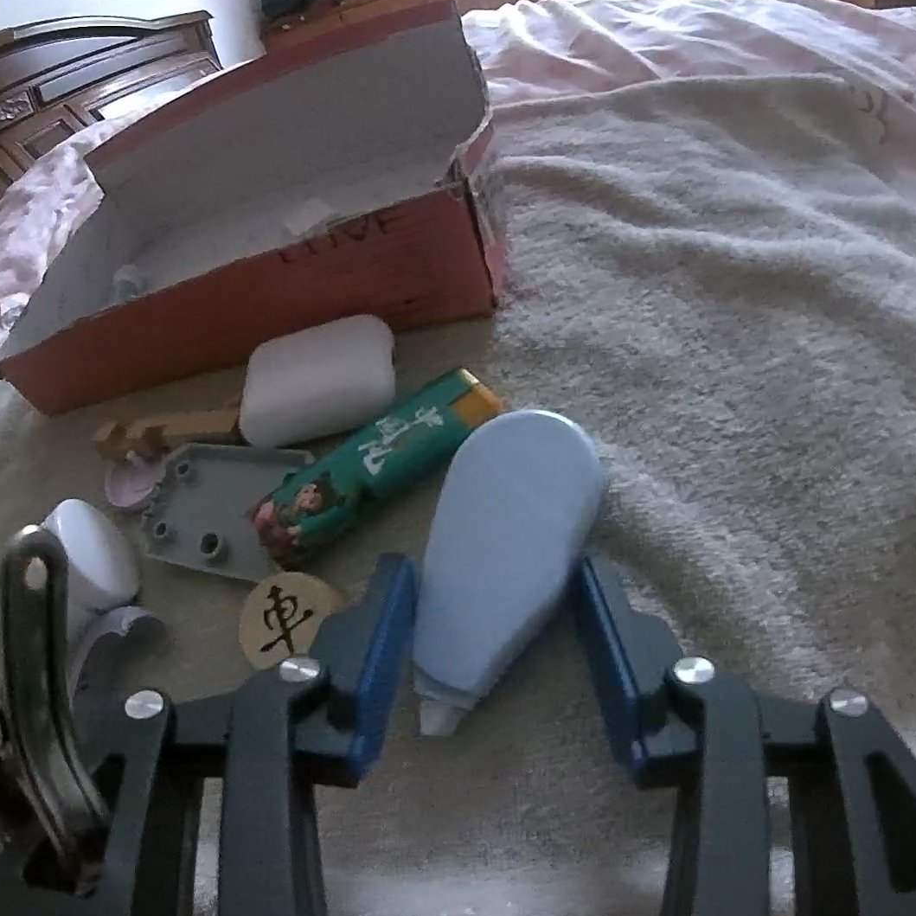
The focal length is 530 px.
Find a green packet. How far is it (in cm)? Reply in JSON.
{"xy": [404, 445], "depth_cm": 14.7}
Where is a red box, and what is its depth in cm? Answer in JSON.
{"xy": [317, 182], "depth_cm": 28.9}
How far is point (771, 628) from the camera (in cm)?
10.6
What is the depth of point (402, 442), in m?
0.15
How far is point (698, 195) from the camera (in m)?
0.20
